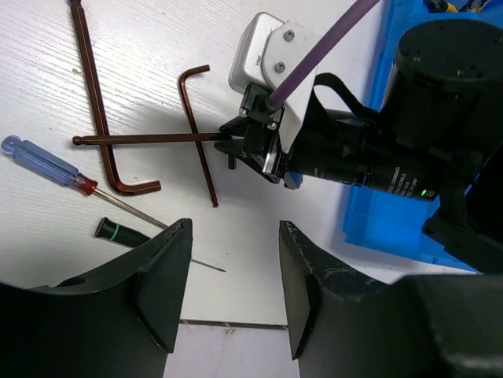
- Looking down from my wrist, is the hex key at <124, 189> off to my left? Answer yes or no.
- Yes
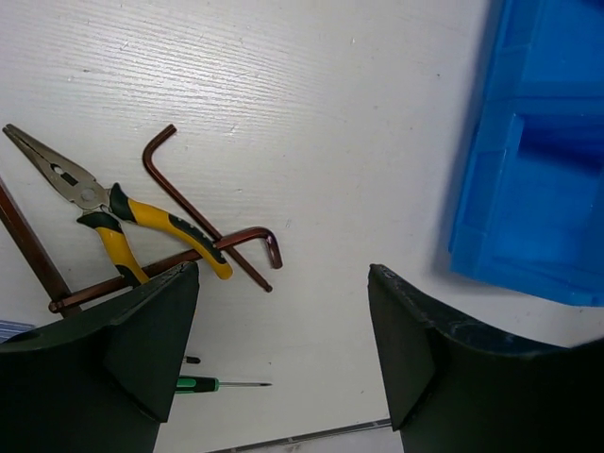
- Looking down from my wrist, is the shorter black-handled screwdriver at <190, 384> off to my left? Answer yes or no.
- Yes
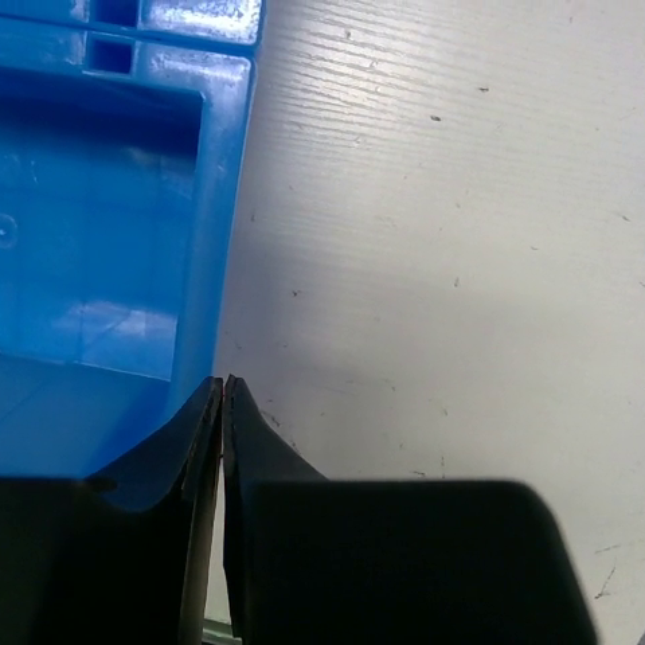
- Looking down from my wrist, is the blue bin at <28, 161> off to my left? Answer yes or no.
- Yes
